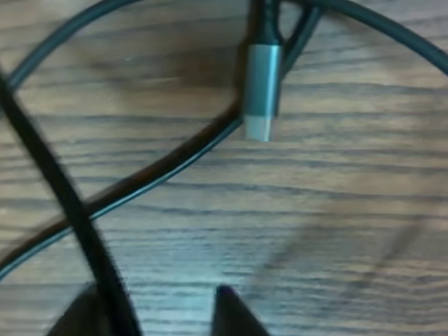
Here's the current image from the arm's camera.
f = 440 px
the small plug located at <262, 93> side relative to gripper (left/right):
Right
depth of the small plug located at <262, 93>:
13.4 cm
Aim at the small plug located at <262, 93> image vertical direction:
Up
